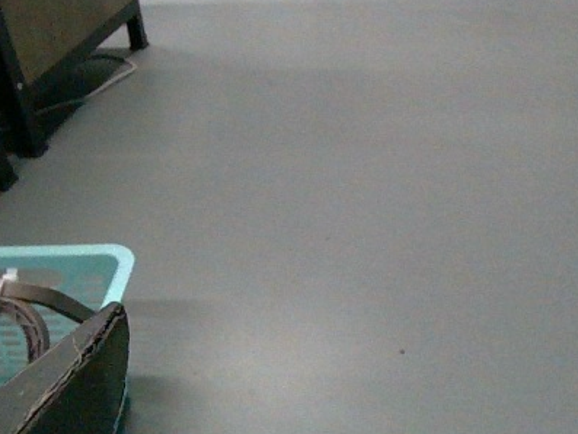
Question: Find the difference in distance from the camera, the spot at pixel (222, 405) versus the spot at pixel (86, 337). No need to be exact.
Answer: 61 cm

Question: Report the depth value at the spot at pixel (12, 109). No need to be exact.
Answer: 118 cm

Question: Report the depth value at the spot at pixel (57, 347). No need to be exact.
Answer: 9 cm

Question: Is it the case that the spot at pixel (8, 63) is closer to the camera than the spot at pixel (213, 369)? Return a boolean.
Answer: false

Question: What depth does the camera see the spot at pixel (88, 372) at? No need to be exact.
Answer: 9 cm

Question: Can you measure the spot at pixel (222, 405) to the spot at pixel (88, 372)? No need to be exact.
Answer: 65 cm

